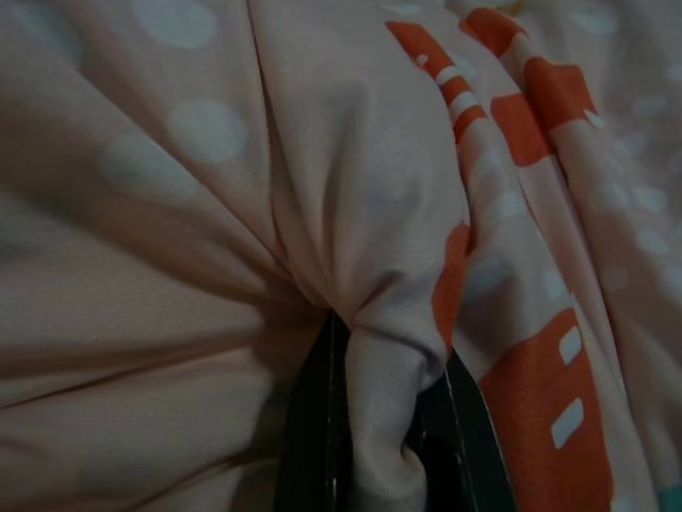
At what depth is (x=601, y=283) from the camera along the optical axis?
0.132 m

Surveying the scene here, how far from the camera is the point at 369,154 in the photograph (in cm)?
7.7

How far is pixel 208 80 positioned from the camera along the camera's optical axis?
77 mm

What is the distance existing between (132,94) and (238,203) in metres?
0.025

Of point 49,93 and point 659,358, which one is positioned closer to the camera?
point 49,93

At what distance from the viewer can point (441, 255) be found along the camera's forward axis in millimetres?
74

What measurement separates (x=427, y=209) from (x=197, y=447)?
62mm

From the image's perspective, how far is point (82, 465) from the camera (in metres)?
0.074

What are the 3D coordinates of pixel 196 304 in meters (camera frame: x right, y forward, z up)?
(-0.030, 0.088, -0.009)

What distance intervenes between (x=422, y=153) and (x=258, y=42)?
38 millimetres

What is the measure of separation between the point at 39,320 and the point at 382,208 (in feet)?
0.209

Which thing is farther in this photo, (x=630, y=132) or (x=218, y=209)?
(x=630, y=132)

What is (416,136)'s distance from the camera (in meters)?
0.085

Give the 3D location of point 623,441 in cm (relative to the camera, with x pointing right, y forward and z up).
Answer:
(7.2, 10.8, -4.6)

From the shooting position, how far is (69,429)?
2.97 inches

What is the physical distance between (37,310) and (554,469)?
102 mm

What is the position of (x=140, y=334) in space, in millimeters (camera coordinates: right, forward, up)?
(-39, 82, -15)

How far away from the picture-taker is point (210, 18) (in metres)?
0.077

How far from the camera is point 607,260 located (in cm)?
13.1

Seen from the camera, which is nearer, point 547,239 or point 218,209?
point 218,209

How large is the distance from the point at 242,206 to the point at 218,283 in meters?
0.018
